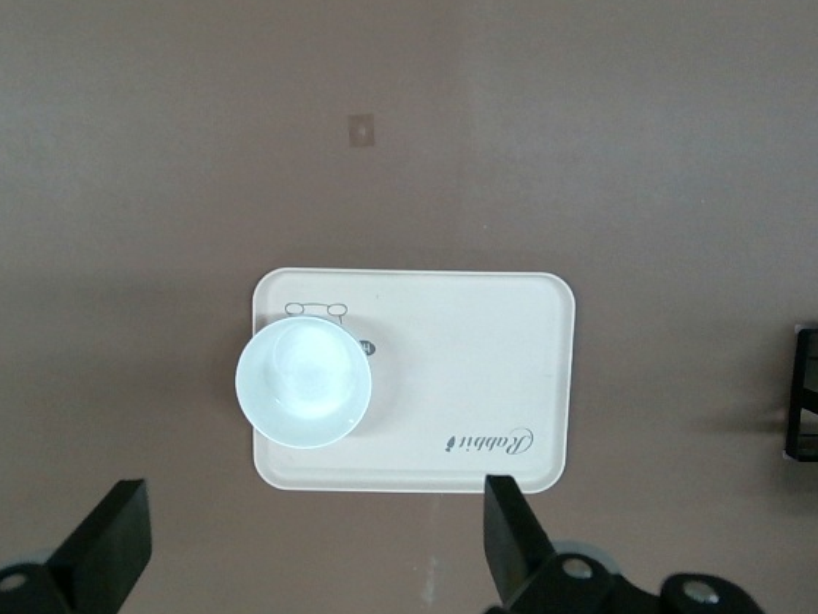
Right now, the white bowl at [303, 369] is 14.7 in from the gripper tips.
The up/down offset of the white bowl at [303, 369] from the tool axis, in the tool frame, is 2.4 in down.
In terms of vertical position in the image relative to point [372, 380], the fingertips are further down.
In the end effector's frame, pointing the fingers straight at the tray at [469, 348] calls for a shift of 4.7 in right and 1.7 in down.
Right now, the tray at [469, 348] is 15.8 in from the gripper tips.
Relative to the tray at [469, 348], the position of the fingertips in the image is lower.
